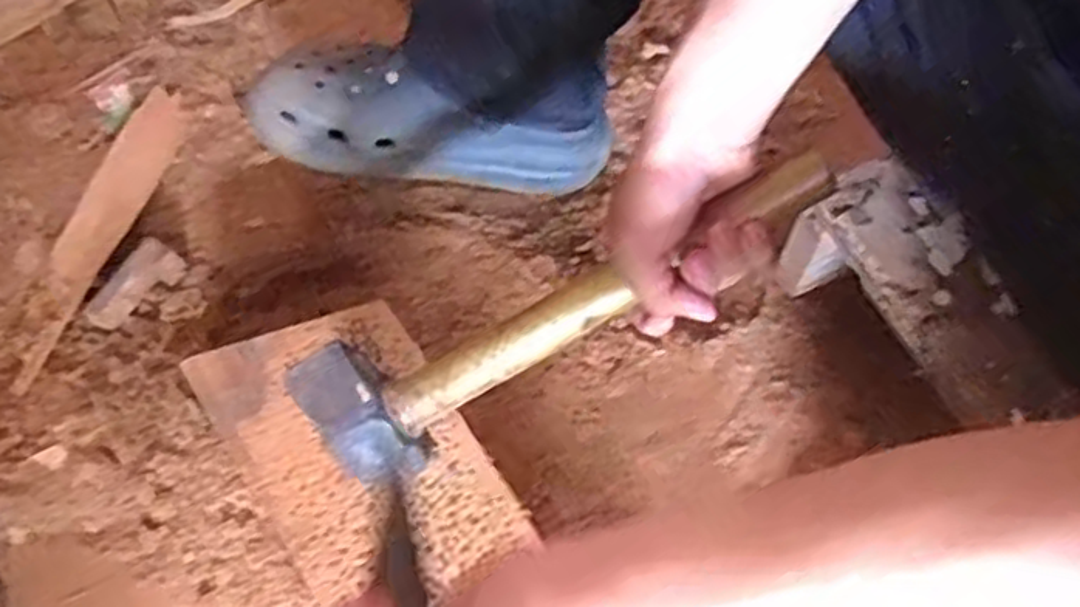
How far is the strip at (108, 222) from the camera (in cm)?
69.5
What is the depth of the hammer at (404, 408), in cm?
49.8
